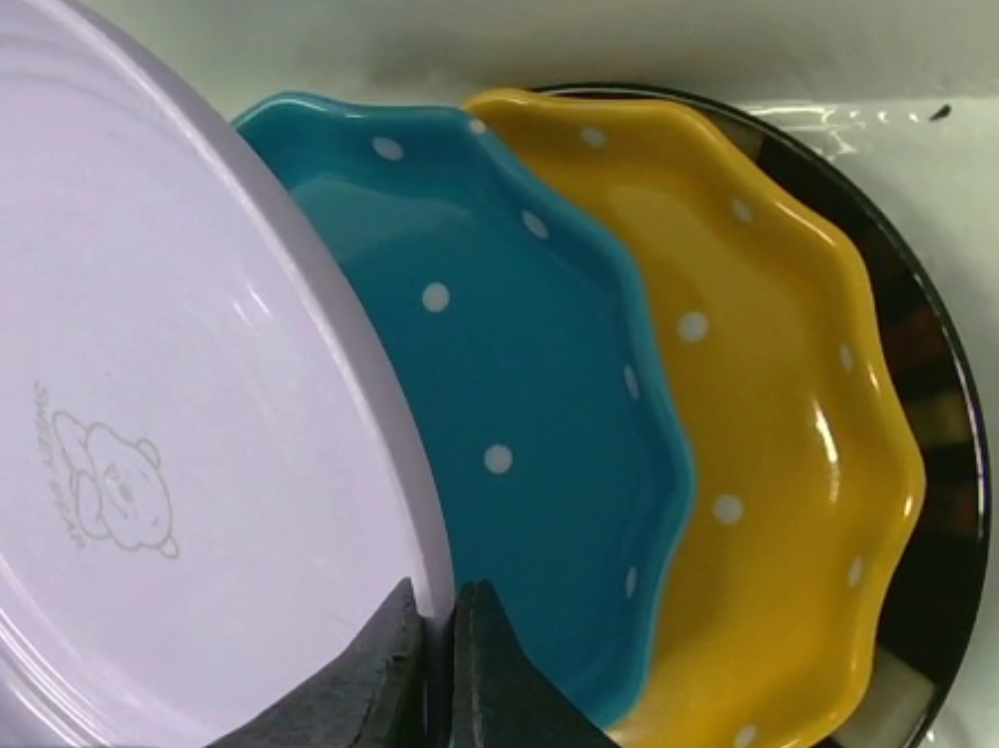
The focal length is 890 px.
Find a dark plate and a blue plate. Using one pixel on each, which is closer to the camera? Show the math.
Dark plate: at (927, 618), depth: about 20.0 cm
Blue plate: at (500, 299), depth: about 22.1 cm
Comparison: 20.0 < 22.1
Closer: dark plate
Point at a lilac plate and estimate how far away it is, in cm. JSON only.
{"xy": [75, 401], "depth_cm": 18.1}
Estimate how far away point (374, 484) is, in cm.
14.8
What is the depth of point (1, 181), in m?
0.163
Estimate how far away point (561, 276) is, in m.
0.211
